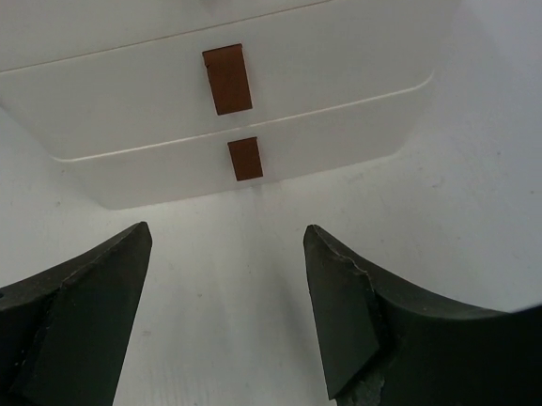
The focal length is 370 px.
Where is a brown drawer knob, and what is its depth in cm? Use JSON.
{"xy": [225, 65], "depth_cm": 18.6}
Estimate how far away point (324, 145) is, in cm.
26.8
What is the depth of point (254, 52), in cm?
18.6
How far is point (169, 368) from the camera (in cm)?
24.6
